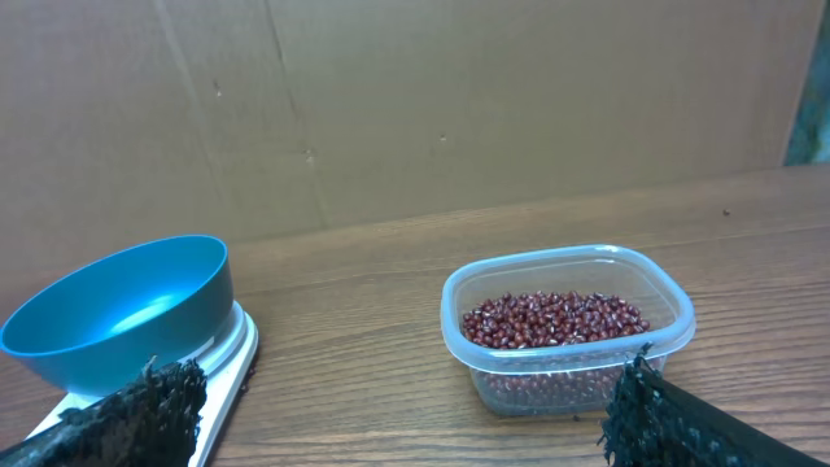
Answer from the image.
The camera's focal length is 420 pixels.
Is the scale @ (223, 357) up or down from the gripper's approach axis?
down
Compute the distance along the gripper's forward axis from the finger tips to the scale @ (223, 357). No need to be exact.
20 cm
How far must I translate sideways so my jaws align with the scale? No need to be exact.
16 cm to the left
